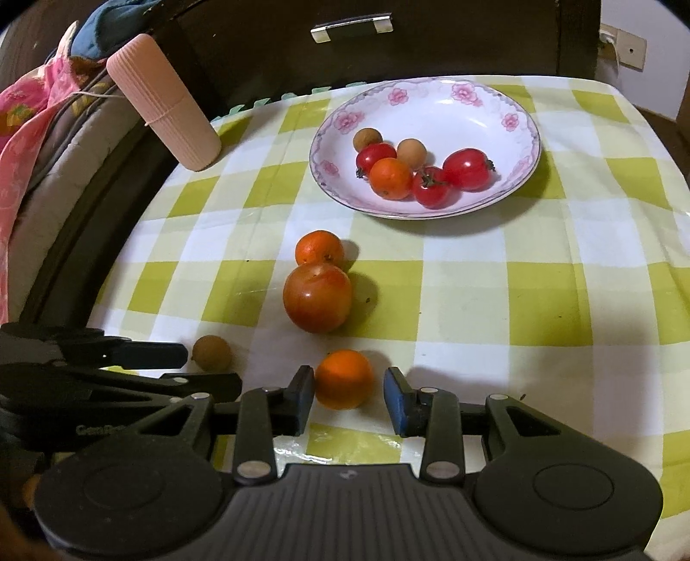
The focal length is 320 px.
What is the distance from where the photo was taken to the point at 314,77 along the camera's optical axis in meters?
0.34

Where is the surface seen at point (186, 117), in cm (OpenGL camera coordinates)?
(-17.5, 19.8, -27.7)

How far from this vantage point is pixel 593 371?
0.473ft

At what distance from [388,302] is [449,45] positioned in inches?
11.62

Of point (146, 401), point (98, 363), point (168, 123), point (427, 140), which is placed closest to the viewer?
point (146, 401)

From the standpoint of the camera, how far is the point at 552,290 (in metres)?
0.17

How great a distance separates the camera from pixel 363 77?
32.4cm

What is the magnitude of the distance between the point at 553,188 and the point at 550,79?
17.5 cm

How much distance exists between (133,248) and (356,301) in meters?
0.28

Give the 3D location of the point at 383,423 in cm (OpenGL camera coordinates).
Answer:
(2.0, -7.0, -17.3)

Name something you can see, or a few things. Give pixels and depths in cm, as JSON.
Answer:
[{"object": "large tomato", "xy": [317, 297], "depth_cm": 18.0}, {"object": "flowered plate", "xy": [496, 104], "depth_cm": 22.0}]

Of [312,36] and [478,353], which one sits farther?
[312,36]

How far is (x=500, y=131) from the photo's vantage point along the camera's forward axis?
0.22 metres

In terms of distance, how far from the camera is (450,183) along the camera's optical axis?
208mm

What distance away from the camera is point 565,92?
227 millimetres

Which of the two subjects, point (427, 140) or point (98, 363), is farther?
point (427, 140)

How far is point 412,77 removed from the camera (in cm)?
30.7

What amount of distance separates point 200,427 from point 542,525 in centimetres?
7.8
